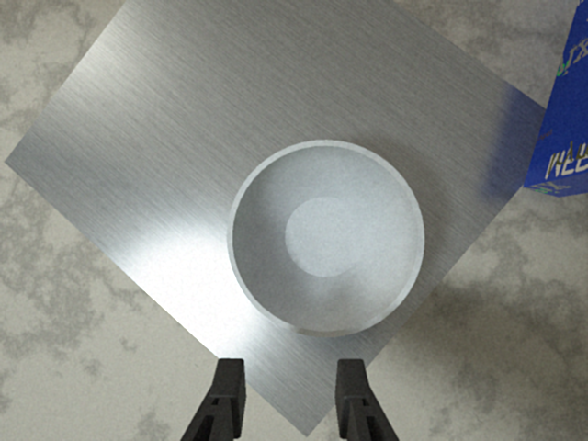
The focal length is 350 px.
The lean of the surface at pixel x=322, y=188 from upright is 41 degrees.
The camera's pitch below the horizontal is 83 degrees.
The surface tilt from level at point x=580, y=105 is 90 degrees.
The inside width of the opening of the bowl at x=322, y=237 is 91 mm.
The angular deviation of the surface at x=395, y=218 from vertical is 28 degrees.
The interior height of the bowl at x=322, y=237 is 40 mm.
